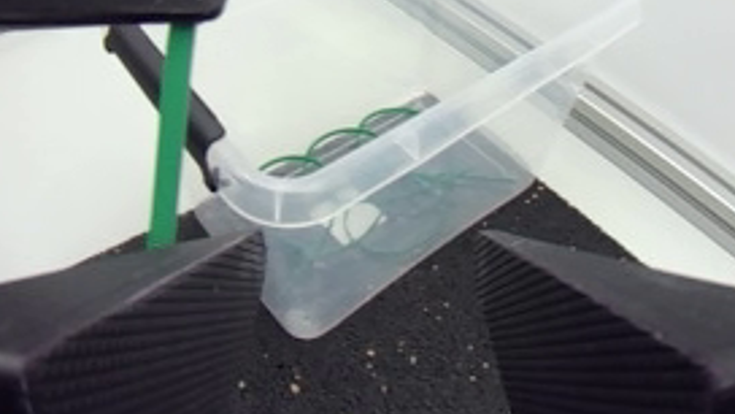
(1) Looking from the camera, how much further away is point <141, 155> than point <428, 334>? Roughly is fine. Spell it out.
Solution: Ten centimetres.
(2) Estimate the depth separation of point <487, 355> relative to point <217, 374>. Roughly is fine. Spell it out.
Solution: Twenty-seven centimetres.
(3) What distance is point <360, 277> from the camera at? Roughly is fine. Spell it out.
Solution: Thirty-seven centimetres.
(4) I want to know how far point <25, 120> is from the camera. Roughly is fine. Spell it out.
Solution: Fifty centimetres.
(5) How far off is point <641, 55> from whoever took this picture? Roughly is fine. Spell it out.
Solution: Forty-eight centimetres.
